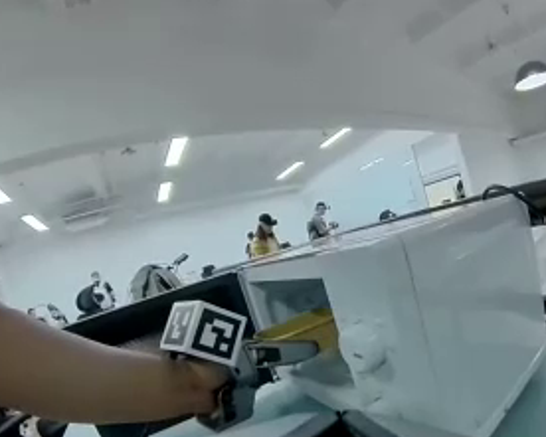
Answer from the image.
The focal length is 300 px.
In this image, the depth of pixel (258, 354) is roughly 0.37 meters.
Depth comparison of pixel (175, 321) and pixel (454, 68): the farther is pixel (454, 68).
Of the two, pixel (299, 97) and pixel (157, 125), the one nearest the camera is pixel (157, 125).
